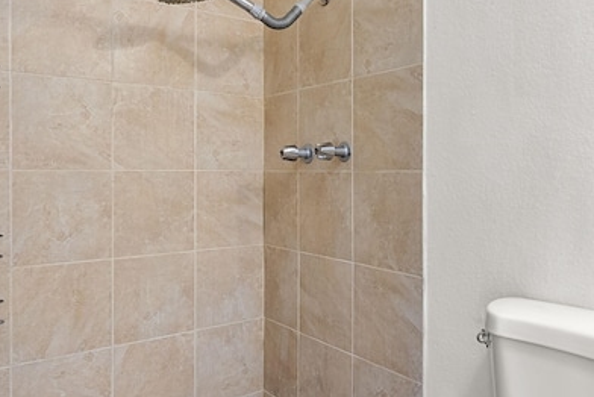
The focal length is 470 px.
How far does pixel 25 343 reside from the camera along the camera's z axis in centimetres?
131

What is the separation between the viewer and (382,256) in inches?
48.2

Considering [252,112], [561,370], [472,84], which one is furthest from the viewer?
[252,112]

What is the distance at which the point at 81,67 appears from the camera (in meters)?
1.35

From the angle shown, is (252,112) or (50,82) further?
(252,112)

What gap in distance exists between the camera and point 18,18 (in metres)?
1.25

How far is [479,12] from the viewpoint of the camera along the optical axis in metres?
0.96

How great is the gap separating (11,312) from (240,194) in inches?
28.6

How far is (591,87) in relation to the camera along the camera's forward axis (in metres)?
0.79

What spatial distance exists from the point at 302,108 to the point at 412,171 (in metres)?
0.50

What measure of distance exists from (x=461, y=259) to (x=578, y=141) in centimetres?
35

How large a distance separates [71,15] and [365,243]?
103cm

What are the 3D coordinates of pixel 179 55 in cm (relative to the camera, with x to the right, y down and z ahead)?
(-37, -46, 150)

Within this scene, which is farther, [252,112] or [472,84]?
[252,112]

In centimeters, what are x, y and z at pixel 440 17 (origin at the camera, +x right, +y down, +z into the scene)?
(33, -41, 104)

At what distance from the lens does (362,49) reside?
1.25m

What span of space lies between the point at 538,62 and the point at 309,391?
114 cm

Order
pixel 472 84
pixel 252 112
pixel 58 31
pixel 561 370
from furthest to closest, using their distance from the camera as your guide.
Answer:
pixel 252 112 > pixel 58 31 > pixel 472 84 > pixel 561 370

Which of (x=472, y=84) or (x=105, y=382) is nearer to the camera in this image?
(x=472, y=84)

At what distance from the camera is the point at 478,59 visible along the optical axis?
3.19ft

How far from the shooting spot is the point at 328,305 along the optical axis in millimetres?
1410

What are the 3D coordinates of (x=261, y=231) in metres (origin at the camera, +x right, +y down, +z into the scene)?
(-0.12, 0.11, 1.70)

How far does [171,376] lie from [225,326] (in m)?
0.22
